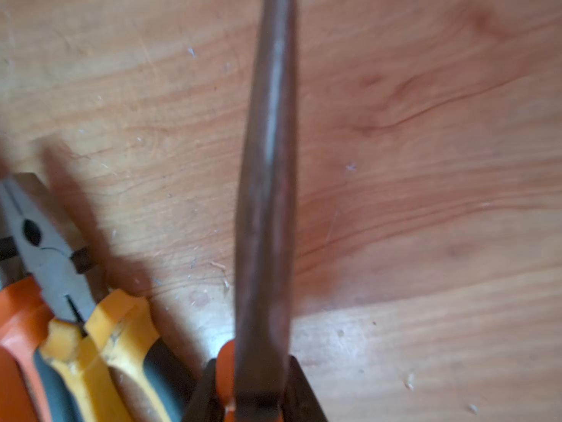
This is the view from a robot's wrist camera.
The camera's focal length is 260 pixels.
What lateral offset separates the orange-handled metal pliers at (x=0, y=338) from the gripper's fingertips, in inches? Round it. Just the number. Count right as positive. -4
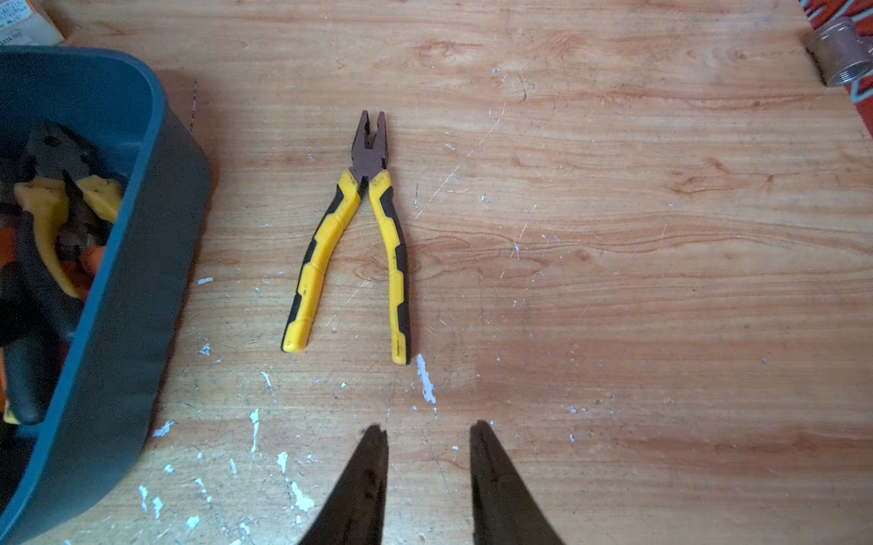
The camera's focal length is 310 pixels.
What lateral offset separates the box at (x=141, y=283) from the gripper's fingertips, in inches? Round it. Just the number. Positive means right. -6
